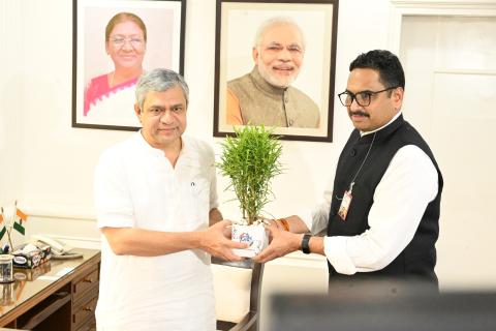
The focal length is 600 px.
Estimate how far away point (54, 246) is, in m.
3.201
